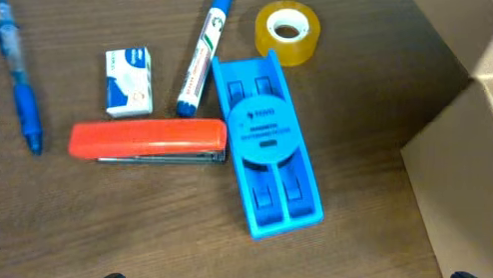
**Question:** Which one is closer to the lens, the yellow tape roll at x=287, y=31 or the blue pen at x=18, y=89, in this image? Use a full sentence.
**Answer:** In this photo, of the yellow tape roll at x=287, y=31 and the blue pen at x=18, y=89, the one closer to the camera is the blue pen.

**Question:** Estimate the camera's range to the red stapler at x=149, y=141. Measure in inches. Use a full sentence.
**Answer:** The z-distance from the camera to the red stapler at x=149, y=141 is 8.3 in.

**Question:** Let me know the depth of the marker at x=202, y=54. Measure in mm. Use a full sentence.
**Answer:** In camera coordinates, the marker at x=202, y=54 has a depth of 258 mm.

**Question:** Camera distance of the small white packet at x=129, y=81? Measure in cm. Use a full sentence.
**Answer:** The estimated depth of the small white packet at x=129, y=81 from the camera is 24.2 cm.

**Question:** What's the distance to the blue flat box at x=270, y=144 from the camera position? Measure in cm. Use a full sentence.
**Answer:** The depth of the blue flat box at x=270, y=144 is 23.1 cm.

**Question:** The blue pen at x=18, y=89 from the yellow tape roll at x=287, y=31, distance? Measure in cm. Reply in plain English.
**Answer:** Straight-line distance, the blue pen at x=18, y=89 to the yellow tape roll at x=287, y=31: 21.6 cm.

